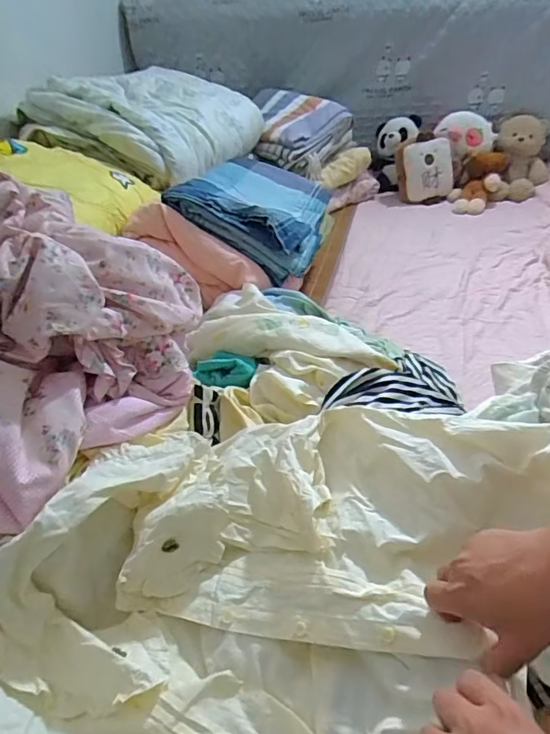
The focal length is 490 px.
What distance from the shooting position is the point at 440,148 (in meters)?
1.483

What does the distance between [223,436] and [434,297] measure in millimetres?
666

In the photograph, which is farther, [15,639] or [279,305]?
[279,305]

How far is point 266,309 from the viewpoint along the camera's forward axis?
807 millimetres

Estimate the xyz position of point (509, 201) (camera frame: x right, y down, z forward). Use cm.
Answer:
(72.3, -51.0, 152.0)

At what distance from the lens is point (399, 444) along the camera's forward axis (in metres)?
0.539

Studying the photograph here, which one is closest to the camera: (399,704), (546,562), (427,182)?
(546,562)

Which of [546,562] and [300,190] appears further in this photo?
[300,190]

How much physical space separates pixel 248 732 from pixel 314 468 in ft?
0.855

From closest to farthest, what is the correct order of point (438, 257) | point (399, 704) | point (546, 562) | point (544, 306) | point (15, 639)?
1. point (546, 562)
2. point (399, 704)
3. point (15, 639)
4. point (544, 306)
5. point (438, 257)

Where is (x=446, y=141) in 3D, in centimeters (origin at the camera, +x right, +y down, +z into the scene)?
(51.6, -67.9, 148.5)

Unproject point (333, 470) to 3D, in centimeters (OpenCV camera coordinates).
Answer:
(6.9, 12.1, 57.6)

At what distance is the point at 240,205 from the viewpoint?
934 millimetres

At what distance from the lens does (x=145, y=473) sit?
0.521 meters

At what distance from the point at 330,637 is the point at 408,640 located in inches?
2.74

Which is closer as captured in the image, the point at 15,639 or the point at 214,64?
the point at 15,639

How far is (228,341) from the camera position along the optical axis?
0.775m

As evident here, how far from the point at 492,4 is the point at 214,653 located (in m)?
1.878

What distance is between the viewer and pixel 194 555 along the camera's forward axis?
1.728ft

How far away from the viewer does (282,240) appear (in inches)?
35.88

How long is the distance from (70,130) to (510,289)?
103.2 centimetres

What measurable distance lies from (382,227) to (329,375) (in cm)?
85.0

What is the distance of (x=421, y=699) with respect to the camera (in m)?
0.394
